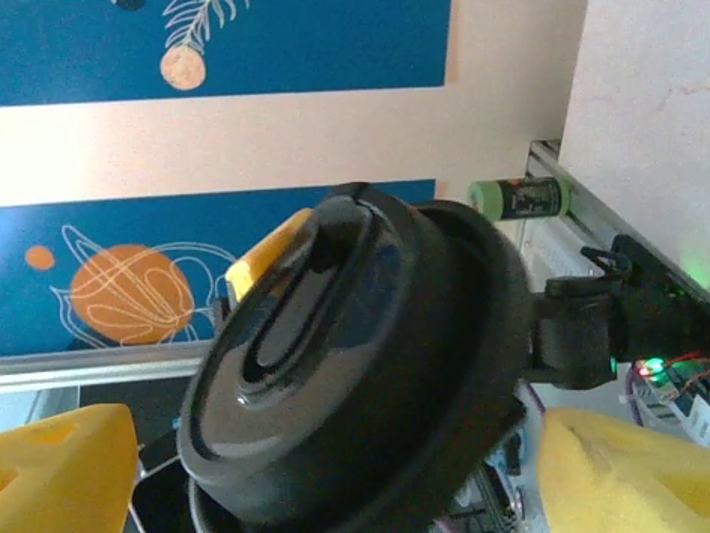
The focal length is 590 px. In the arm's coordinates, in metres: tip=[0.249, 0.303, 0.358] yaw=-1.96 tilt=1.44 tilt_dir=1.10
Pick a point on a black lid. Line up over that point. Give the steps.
Black lid: pixel (382, 331)
Going straight down, the gripper lands at: (336, 431)
Offset right in the picture ≈ 0.000 m
Offset up in the picture ≈ 0.018 m
Picture right, in the arm's axes = (cos(yaw), sin(yaw)) = (cos(-1.96), sin(-1.96)) = (-0.379, -0.925)
Picture up, in the arm's axes = (-sin(yaw), cos(yaw)) = (0.925, -0.379)
Move = offset right × picture right + offset up × picture up = 0.000 × (-0.379, -0.925) + 0.018 × (0.925, -0.379) = (0.017, -0.007) m
Target = tip + move = (0.249, 0.303) + (0.017, -0.007) = (0.266, 0.296) m
Length of the move = √(0.017² + (-0.007)²) = 0.018 m
Lined up before the move (within 0.02 m)? 0.018 < 0.02, so yes
